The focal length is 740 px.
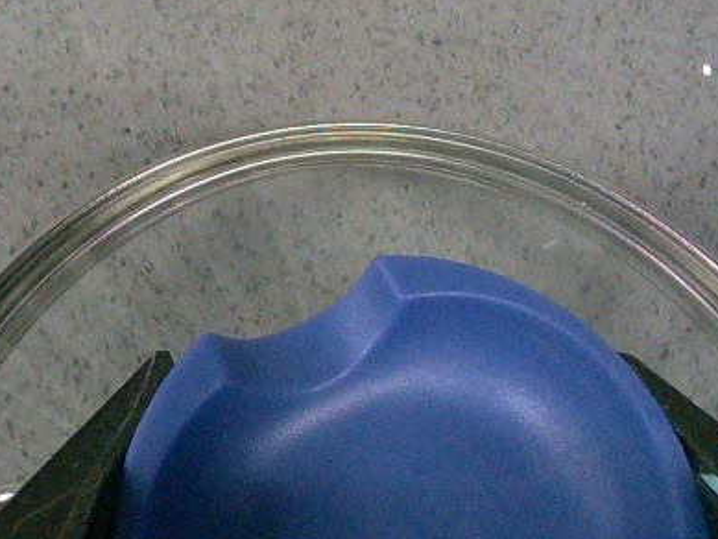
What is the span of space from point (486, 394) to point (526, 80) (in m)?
0.17

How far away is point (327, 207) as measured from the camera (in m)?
0.20

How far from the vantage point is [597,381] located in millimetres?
81

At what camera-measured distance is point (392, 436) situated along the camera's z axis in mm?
82

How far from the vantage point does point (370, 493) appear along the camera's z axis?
80 millimetres

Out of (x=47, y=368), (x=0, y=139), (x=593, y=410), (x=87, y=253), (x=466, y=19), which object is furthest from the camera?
(x=466, y=19)

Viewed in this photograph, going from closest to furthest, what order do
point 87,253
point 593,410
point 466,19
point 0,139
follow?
point 593,410, point 87,253, point 0,139, point 466,19

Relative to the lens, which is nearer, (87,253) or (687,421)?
(687,421)

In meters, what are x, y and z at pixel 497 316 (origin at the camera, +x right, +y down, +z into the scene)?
(0.015, 0.005, 0.083)

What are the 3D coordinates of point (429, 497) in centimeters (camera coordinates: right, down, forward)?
(0.7, 2.4, 8.0)

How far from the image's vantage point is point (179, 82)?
8.82 inches

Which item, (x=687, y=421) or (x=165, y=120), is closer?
(x=687, y=421)

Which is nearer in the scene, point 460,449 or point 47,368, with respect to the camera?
point 460,449

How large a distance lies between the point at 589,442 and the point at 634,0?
0.22 m

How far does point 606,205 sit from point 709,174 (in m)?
0.09

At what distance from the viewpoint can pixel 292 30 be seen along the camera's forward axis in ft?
0.78

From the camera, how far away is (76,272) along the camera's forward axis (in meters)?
0.14

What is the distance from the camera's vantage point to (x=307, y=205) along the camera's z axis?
7.87 inches

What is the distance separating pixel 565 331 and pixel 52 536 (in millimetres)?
56

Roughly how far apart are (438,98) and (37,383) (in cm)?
13.9

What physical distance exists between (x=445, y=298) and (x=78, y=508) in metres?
0.04

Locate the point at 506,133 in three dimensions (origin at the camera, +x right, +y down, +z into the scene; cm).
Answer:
(4.4, -4.0, 22.0)

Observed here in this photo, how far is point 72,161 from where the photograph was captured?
0.676 feet
